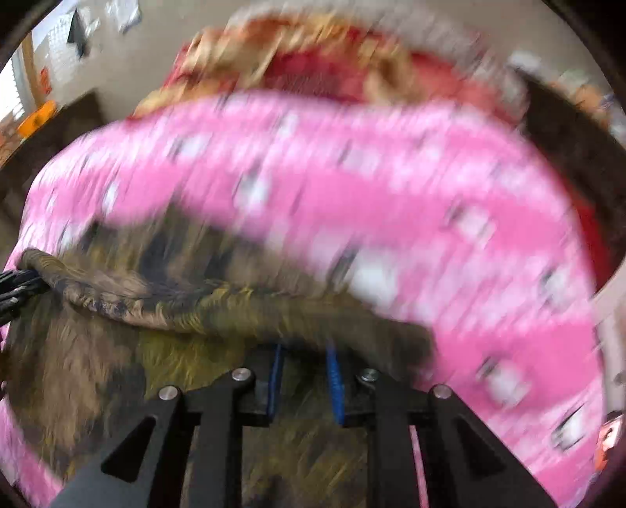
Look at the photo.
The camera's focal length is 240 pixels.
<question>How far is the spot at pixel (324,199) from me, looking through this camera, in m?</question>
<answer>0.185 metres</answer>
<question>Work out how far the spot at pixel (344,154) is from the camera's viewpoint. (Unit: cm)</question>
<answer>22.9 centimetres</answer>
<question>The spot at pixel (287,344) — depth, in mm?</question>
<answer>101 millimetres</answer>
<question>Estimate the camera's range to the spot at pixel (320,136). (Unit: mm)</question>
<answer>253 millimetres</answer>
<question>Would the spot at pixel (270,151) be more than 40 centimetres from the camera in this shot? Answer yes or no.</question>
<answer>no</answer>
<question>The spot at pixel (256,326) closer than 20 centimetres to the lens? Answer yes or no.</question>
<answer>yes</answer>
